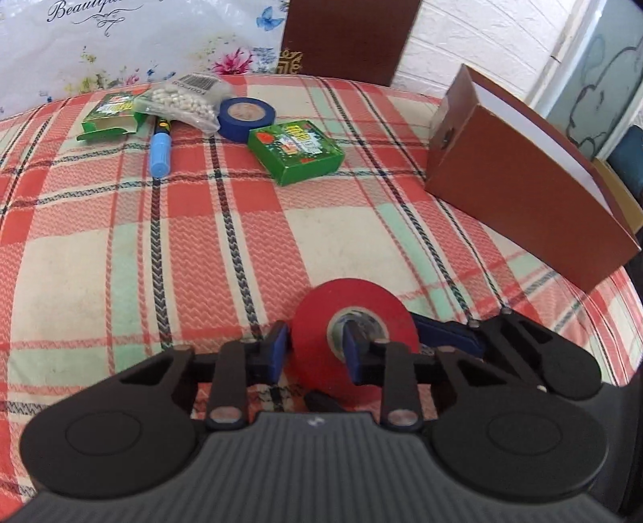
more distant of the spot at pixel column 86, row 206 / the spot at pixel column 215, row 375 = spot at pixel column 86, row 206
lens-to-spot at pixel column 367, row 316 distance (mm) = 151
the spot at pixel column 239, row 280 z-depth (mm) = 168
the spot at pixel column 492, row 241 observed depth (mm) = 256
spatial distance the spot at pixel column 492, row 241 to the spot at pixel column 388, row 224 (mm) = 122
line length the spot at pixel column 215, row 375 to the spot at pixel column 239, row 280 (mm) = 95
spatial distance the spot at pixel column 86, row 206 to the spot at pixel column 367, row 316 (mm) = 201
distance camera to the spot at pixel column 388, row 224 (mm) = 227
